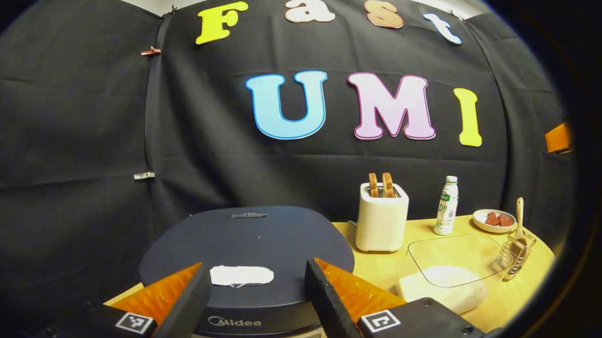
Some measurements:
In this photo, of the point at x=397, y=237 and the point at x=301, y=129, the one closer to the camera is the point at x=397, y=237.
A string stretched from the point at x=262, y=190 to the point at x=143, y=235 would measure 60.0 centimetres.
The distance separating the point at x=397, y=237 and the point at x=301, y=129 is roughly 55.1 centimetres.
